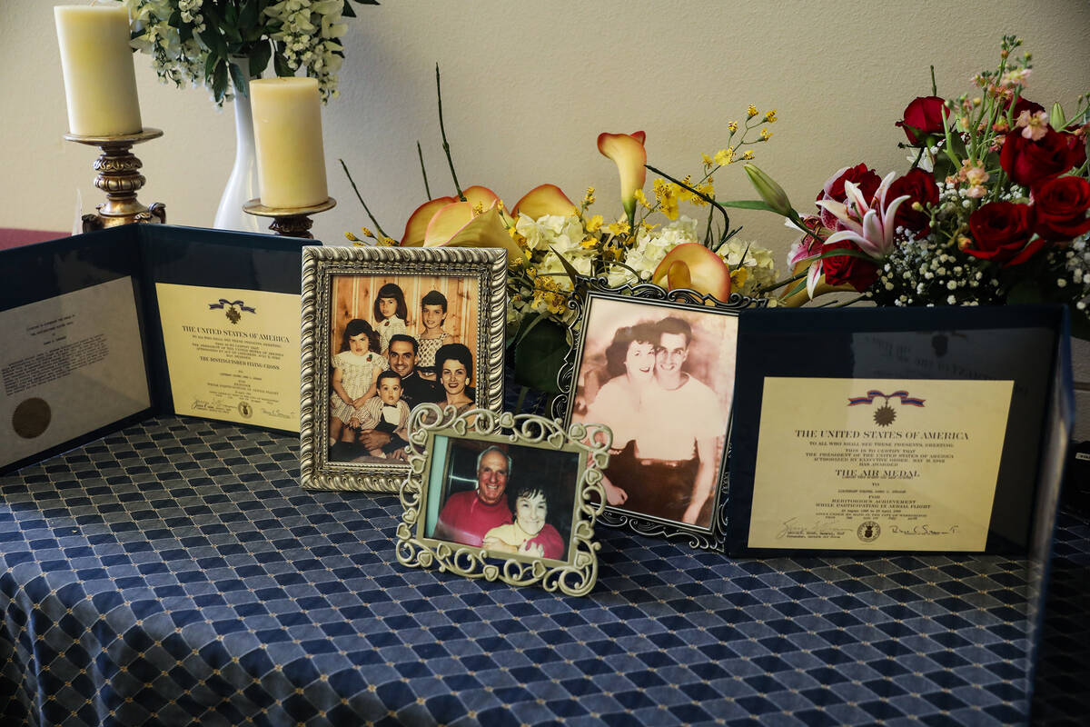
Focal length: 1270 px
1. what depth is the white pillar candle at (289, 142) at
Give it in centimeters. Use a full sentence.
The camera is separated from the white pillar candle at (289, 142) by 146.5 cm.
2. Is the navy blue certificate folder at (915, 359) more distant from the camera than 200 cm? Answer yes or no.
no
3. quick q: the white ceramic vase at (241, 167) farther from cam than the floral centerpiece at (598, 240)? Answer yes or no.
yes
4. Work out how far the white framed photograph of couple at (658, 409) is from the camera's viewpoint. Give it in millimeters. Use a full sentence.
Measured from the camera, the white framed photograph of couple at (658, 409) is 1295 mm away.
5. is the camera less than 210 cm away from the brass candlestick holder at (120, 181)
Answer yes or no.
yes
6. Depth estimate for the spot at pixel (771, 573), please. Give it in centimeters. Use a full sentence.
From where the picture was taken, the spot at pixel (771, 573) is about 124.3 cm away.
